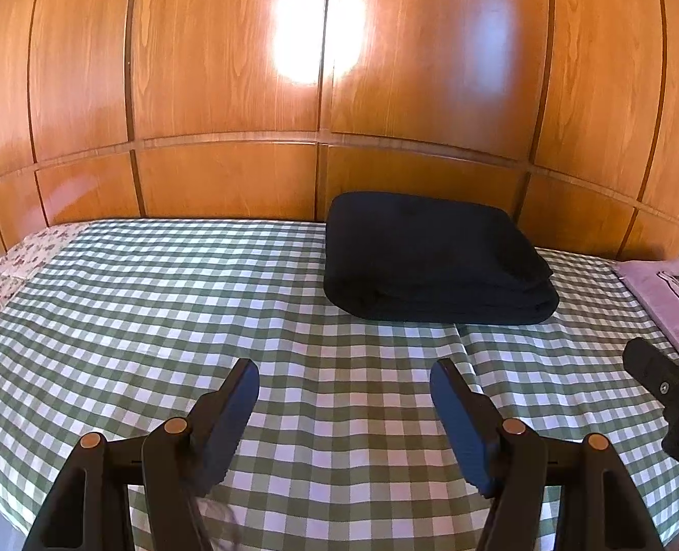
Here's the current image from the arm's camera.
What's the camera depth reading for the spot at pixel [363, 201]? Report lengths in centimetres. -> 43.1 centimeters
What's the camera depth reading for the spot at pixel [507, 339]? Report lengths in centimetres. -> 31.4 centimeters
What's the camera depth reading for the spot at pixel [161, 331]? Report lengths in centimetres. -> 29.5 centimeters
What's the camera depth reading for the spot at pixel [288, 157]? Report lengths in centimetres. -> 49.1 centimeters
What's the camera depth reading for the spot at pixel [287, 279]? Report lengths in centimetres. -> 38.4 centimeters
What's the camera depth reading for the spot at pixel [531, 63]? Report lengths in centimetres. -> 35.9 centimeters
